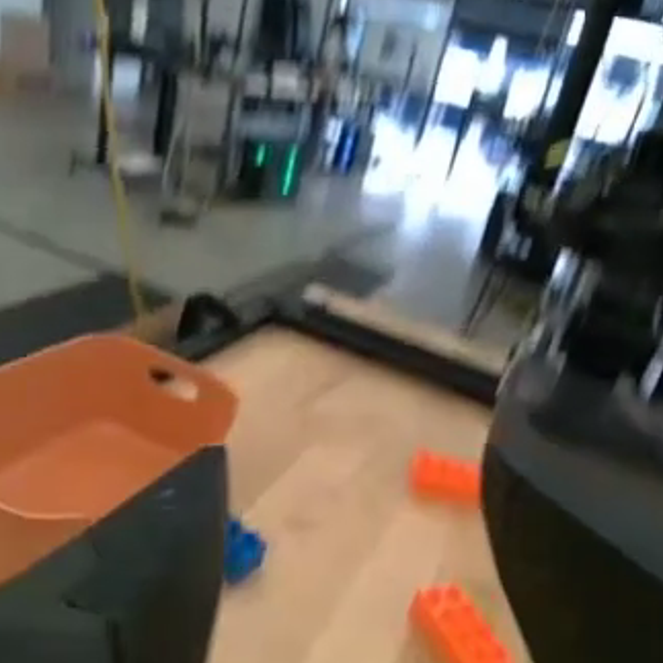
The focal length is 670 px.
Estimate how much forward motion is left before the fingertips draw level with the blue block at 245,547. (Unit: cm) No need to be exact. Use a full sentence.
Ignoring sideways offset, the blue block at 245,547 is ahead of the fingertips along the gripper's pointing direction by 27 cm.

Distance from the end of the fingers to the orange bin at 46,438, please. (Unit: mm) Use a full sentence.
The orange bin at 46,438 lies roughly 443 mm from the fingertips.

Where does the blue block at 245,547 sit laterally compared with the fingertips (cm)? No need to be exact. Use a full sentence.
The lateral move that lines the hand up with the blue block at 245,547 is 4 cm to the left.

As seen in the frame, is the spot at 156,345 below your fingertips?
No.

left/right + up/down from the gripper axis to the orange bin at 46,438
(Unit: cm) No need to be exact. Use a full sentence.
To line the gripper up with the orange bin at 46,438 in its own frame, it should move 20 cm to the left and 17 cm down.

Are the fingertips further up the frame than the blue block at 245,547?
Yes.

